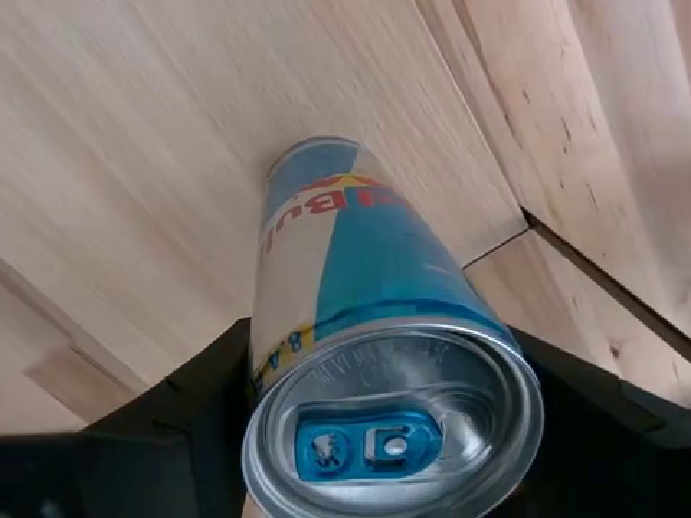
<question>Given the surface at (199, 300) and the blue can at pixel (357, 359), return the one closer to the camera.
a) the blue can at pixel (357, 359)
b) the surface at (199, 300)</question>
<answer>a</answer>
<question>What's the distance from my viewpoint to the surface at (55, 33)?
a) 0.453 m
b) 0.097 m
c) 0.271 m
d) 0.162 m</question>
<answer>d</answer>
<question>What's the camera depth reading for the surface at (673, 124)?
a) 0.121 m
b) 0.246 m
c) 1.019 m
d) 0.501 m</question>
<answer>b</answer>
<question>Guess how far the surface at (351, 268) is from the lens.
a) 0.082 m
b) 0.122 m
c) 0.055 m</question>
<answer>a</answer>
<question>Say the depth of the surface at (510, 229).
a) 0.340 m
b) 0.213 m</question>
<answer>b</answer>
<question>Tell me if the surface at (294, 20) is nearer to the camera than 0.3 m.
a) Yes
b) No</question>
<answer>a</answer>
